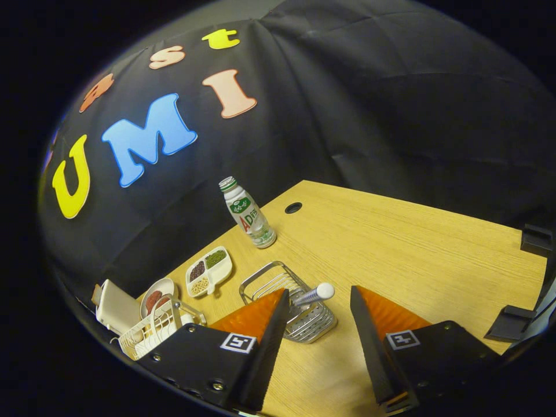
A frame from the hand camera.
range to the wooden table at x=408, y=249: 245 mm
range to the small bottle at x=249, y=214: 385 mm
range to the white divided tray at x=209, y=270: 426 mm
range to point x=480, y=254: 145 mm
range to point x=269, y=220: 557 mm
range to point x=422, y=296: 164 mm
